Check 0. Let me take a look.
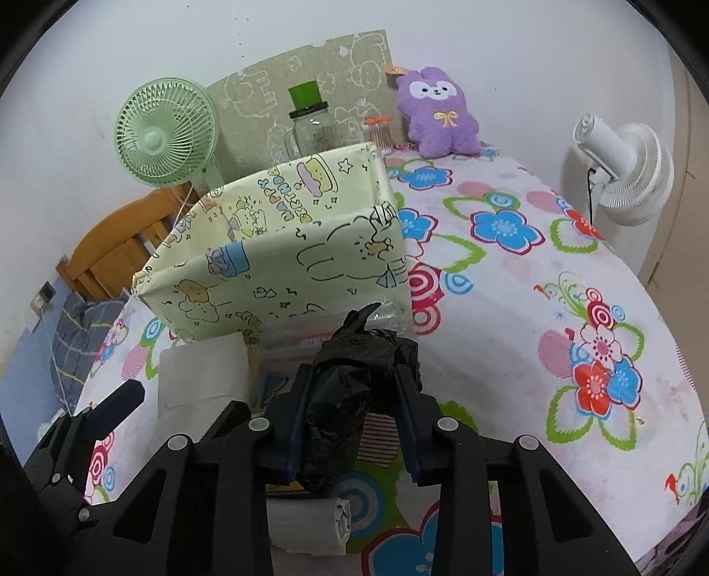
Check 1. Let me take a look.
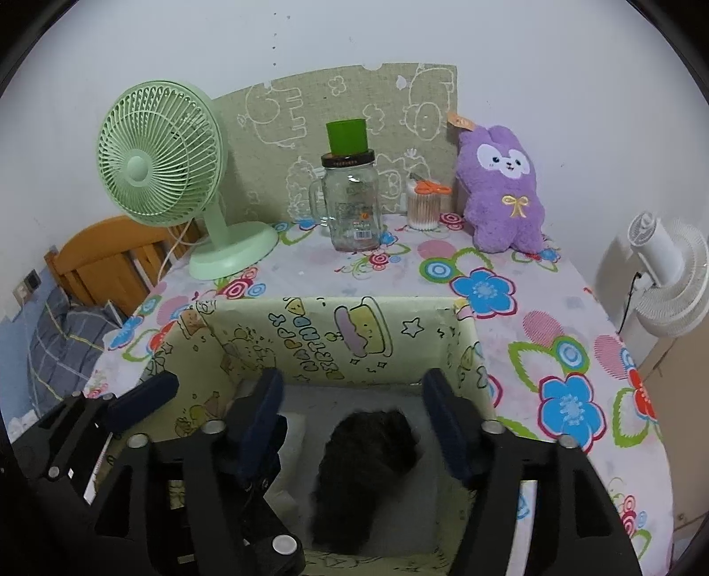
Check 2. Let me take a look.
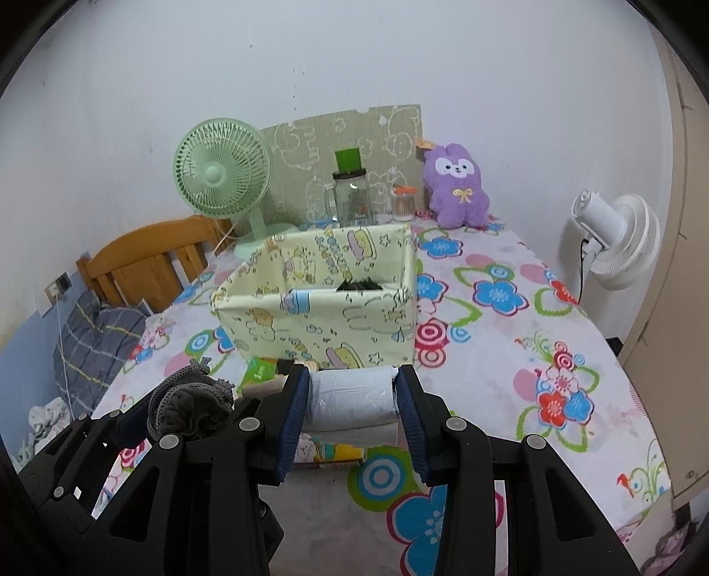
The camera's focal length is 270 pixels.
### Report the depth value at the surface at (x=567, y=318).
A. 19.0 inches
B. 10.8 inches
B. 10.8 inches

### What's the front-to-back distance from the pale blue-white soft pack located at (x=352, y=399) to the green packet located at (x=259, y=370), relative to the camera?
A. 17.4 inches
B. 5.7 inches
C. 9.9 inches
B. 5.7 inches

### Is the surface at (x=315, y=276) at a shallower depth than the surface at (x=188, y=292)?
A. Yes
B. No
A. Yes

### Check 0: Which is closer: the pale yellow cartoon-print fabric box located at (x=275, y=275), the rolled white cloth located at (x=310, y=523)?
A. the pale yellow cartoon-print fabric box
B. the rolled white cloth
B. the rolled white cloth

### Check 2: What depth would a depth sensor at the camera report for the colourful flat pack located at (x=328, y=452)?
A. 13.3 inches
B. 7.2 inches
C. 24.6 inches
B. 7.2 inches

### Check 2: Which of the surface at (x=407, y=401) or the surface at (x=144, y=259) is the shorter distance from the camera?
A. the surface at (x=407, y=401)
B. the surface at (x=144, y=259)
A. the surface at (x=407, y=401)

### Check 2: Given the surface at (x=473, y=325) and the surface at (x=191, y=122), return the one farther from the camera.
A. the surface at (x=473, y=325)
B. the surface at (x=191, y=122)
B. the surface at (x=191, y=122)

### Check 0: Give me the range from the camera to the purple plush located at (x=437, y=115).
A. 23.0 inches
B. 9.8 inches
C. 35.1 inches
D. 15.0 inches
D. 15.0 inches

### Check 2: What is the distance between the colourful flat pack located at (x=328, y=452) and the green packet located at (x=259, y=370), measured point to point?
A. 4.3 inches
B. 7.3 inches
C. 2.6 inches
A. 4.3 inches

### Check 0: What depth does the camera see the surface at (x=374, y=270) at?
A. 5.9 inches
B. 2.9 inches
A. 5.9 inches

